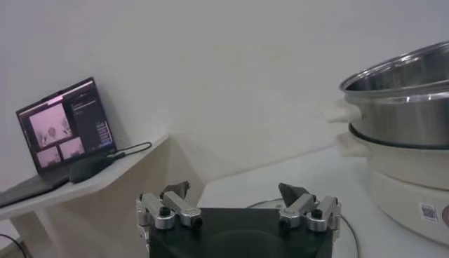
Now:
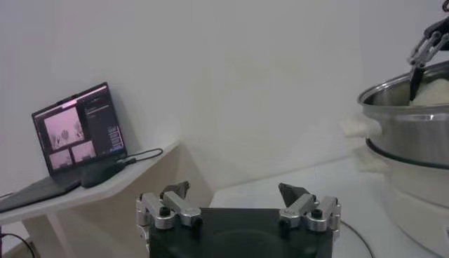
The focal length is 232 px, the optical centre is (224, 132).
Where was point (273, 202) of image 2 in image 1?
[263, 194]
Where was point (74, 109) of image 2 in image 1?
[60, 105]
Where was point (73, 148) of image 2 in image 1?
[61, 145]
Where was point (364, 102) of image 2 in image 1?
[346, 88]
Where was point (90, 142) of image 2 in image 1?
[78, 138]
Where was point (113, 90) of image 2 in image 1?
[100, 85]
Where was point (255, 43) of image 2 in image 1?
[242, 34]
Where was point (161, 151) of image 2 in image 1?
[149, 144]
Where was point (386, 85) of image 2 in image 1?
[368, 72]
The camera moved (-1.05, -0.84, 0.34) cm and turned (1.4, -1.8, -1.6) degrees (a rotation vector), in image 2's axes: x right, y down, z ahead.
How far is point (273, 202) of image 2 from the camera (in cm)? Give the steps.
In image 1: (263, 194)
Lens distortion: small
With the camera's turn undone = (263, 194) rotated by (-1.4, 1.8, 1.6) degrees = (269, 202)
Shift in x = 269 - 273 = -4 px, too small to triangulate
Depth by eye ≈ 60.2 cm
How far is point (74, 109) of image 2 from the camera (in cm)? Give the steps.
In image 1: (60, 105)
Lens distortion: small
With the camera's turn undone = (60, 105) rotated by (-1.4, 1.8, 1.6) degrees = (72, 107)
Shift in x = 72 - 74 = -2 px, too small to triangulate
Depth by eye ≈ 83.7 cm
